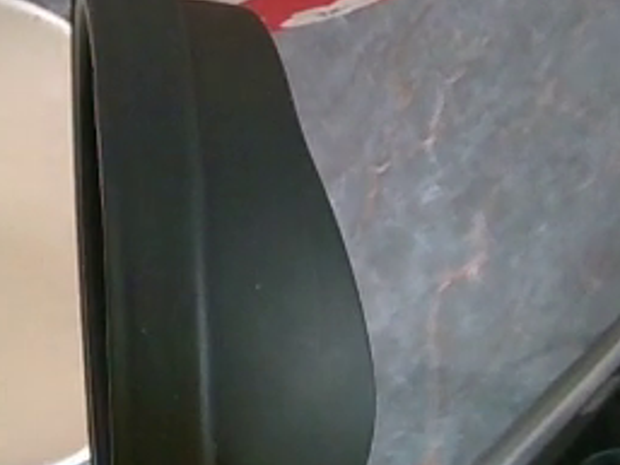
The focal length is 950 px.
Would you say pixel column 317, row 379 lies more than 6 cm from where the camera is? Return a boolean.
true
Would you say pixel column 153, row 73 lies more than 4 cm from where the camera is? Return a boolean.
true
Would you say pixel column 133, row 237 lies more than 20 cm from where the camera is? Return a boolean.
false
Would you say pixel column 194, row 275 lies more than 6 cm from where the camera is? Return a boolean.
true
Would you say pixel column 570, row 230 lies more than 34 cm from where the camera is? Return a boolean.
true
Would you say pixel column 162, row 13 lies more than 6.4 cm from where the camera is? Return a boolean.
true
